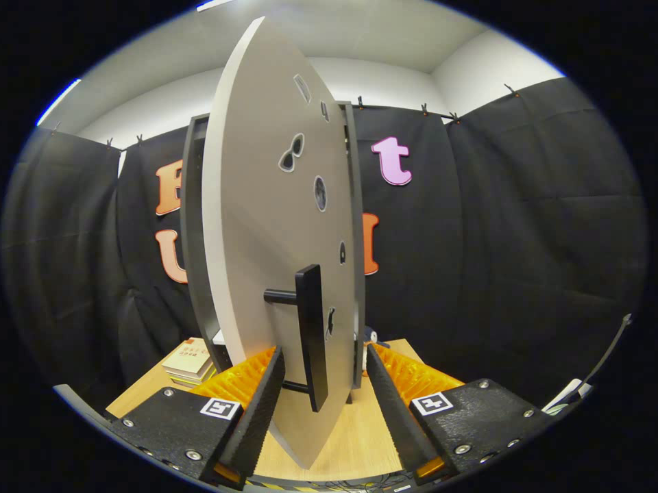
Looking at the shoe cabinet located at (192, 226) and the spot at (147, 297), what sits nearer the lens is the shoe cabinet located at (192, 226).
The picture puts the spot at (478, 127) at a depth of 78.5 cm.
A string stretched from the spot at (369, 121) to the shoe cabinet located at (192, 226) would measure 106.4 cm.
Between the spot at (153, 342) and the spot at (388, 104), the one that lies farther from the camera is the spot at (388, 104).
